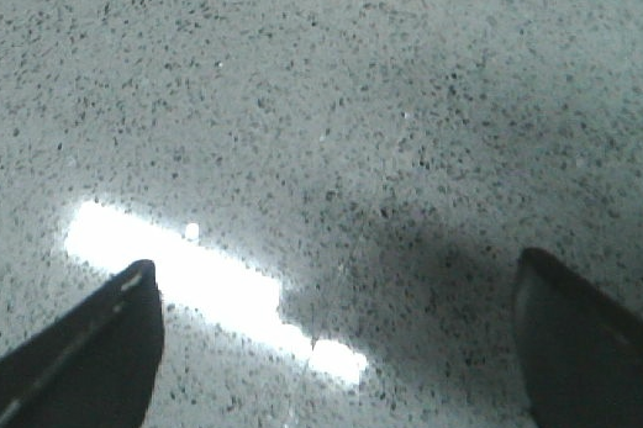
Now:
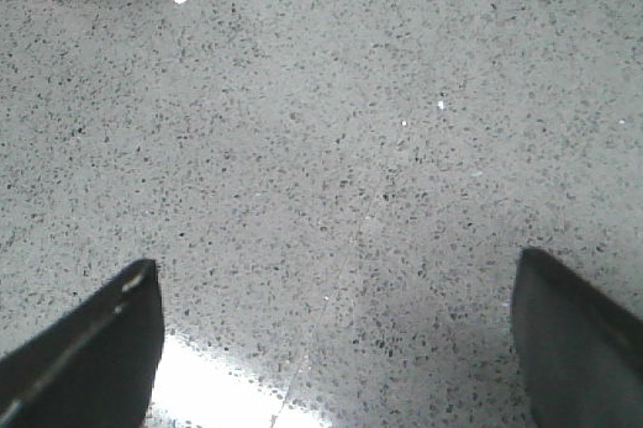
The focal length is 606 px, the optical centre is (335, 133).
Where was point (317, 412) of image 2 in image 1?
out of view
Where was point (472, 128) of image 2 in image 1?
[493, 125]
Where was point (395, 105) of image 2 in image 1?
[394, 91]
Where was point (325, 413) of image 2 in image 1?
out of view
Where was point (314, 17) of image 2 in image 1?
out of view
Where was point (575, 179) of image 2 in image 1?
[623, 194]
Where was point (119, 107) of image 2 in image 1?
[26, 90]
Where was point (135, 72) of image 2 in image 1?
[42, 38]
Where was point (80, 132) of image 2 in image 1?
out of view
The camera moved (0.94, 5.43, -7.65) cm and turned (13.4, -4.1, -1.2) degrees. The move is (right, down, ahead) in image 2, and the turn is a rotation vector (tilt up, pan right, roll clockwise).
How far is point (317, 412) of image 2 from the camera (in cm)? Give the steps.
Same point in image 1: out of view, so can't triangulate
Depth ≈ 26.2 cm
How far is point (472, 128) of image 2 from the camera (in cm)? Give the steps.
Same point in image 1: (493, 125)
Lens distortion: small
Without the rotation = (493, 125) rotated by (-13.4, 4.1, 1.2) degrees = (544, 274)
Parallax in y = 274 − 128 = 146 px
Pixels from centre = 274 − 133 = 141 px
Depth = (focal length × move down − pixels from centre × move ahead) / parallax = (606 × 5.43 − 141 × (-7.65)) / 146 = (3290.58 − (-1078.65)) / 146 = 4369.23 / 146 = 29.9 cm
